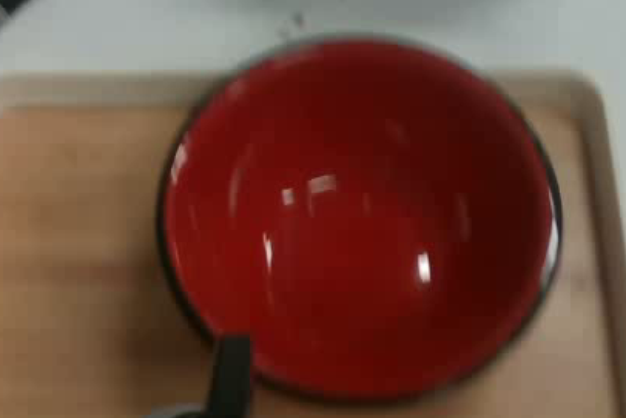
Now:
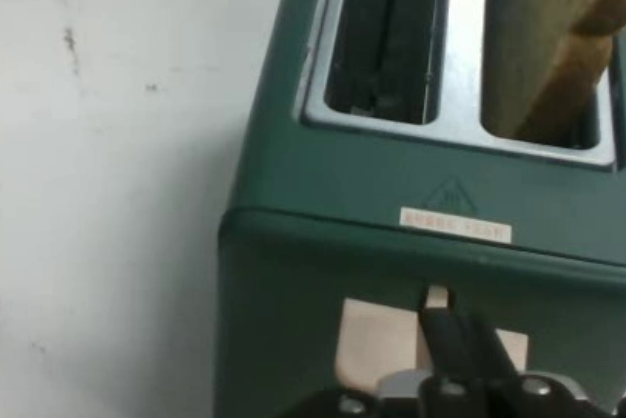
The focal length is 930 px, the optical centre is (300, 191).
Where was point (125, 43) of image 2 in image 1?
out of view
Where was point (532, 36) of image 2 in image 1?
out of view
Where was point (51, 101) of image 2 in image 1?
out of view
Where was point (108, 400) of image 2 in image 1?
out of view
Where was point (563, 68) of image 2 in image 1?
out of view
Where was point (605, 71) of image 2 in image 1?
out of view
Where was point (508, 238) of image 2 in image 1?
out of view
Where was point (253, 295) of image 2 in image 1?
out of view
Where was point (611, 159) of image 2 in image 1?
out of view
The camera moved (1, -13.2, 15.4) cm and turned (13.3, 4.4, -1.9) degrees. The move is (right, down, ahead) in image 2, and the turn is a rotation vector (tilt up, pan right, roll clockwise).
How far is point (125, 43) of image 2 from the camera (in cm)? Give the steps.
Match in image 1: out of view, so can't triangulate
Depth ≈ 52.4 cm
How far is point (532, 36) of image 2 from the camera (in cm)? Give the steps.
Match in image 1: out of view, so can't triangulate
Depth ≈ 31.6 cm
